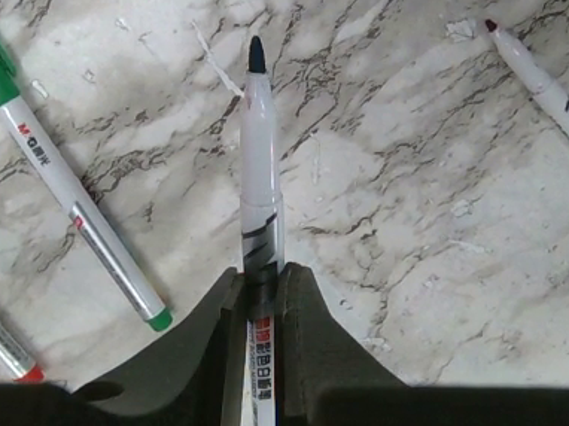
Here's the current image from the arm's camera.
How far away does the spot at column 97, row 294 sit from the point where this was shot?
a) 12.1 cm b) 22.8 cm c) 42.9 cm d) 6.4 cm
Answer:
b
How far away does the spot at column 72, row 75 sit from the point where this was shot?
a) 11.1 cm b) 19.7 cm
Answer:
b
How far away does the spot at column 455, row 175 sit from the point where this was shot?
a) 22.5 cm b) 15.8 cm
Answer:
a
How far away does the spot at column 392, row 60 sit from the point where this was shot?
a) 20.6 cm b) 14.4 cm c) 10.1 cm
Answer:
a
